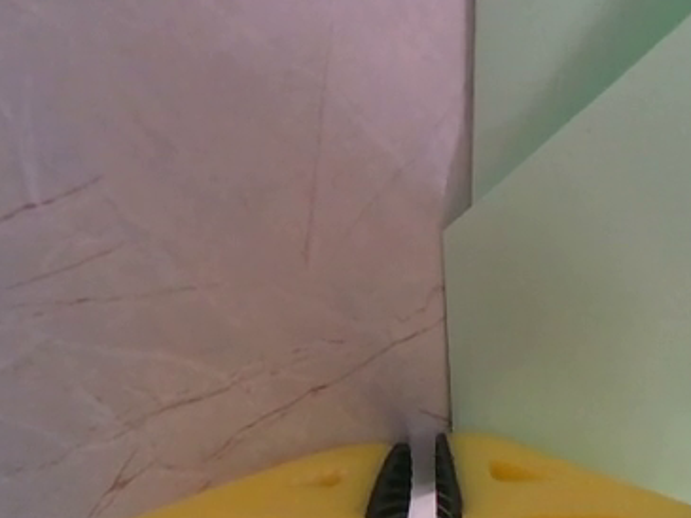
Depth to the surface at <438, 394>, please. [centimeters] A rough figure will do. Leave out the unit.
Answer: 9
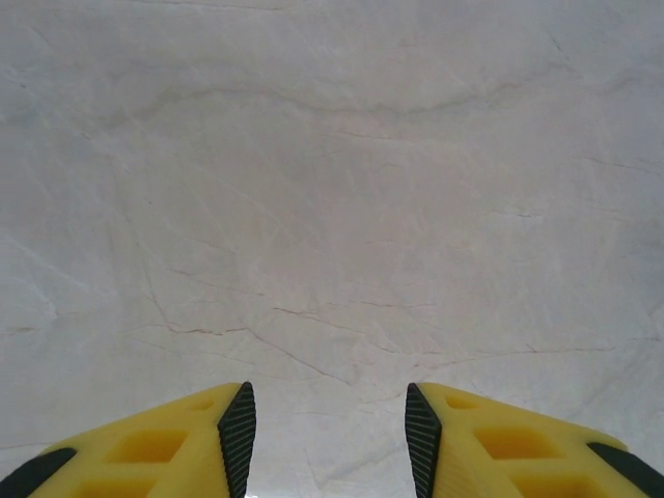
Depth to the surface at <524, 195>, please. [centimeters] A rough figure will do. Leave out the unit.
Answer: 24
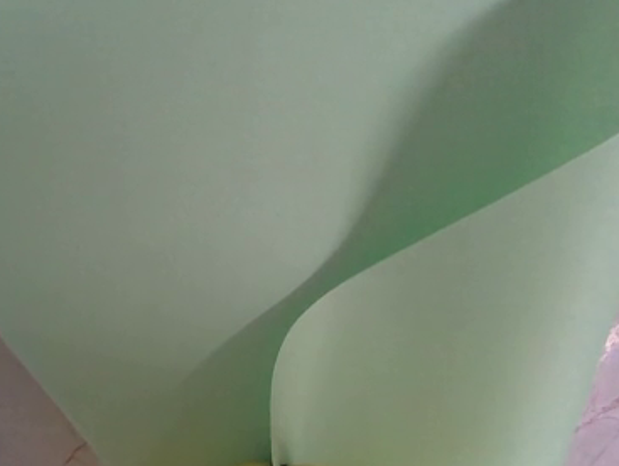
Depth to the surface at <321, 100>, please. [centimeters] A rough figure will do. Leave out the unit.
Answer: 8
